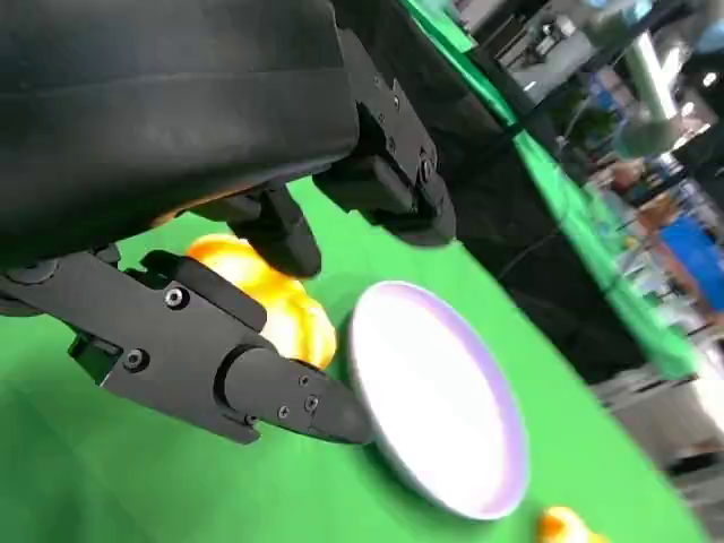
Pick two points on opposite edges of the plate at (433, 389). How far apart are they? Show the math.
Real span ~ 19.5 cm
Opposite edges: (390, 282), (485, 519)
Span in the image = sqrt((485 - 390)**2 + (519 - 282)**2) = 255 px
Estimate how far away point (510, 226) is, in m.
1.031
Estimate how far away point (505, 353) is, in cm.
54.2
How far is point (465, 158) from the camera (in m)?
1.026
